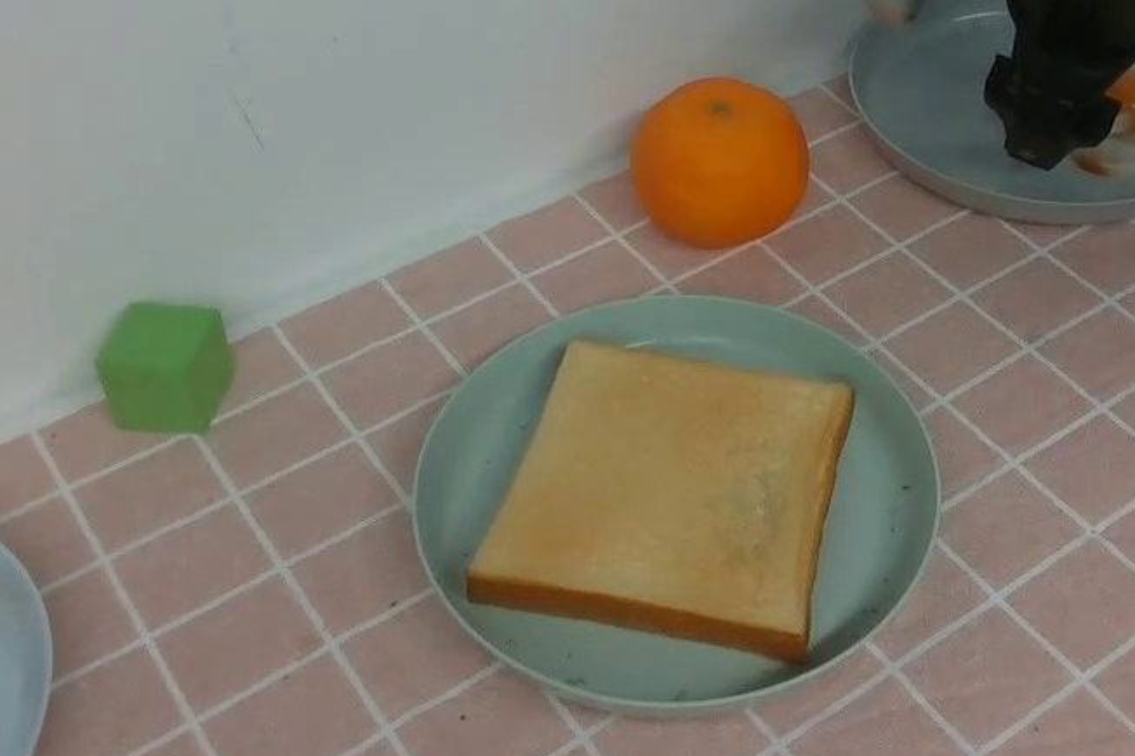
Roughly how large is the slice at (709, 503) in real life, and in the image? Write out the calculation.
Physical size ≈ 11.1 cm
Edges: (519, 469), (825, 524)
Apparent size = √((825 - 519)² + (524 - 469)²) = 311 px
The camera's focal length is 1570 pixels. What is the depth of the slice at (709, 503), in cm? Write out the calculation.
Distance = focal length · physical size / apparent size = 1570 · 11.1 / 311 = 56.0 cm
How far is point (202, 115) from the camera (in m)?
0.591
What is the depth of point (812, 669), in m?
0.524
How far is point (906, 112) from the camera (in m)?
0.786
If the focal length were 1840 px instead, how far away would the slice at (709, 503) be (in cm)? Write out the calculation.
Distance = focal length · physical size / apparent size = 1840 · 11.1 / 311 = 65.7 cm
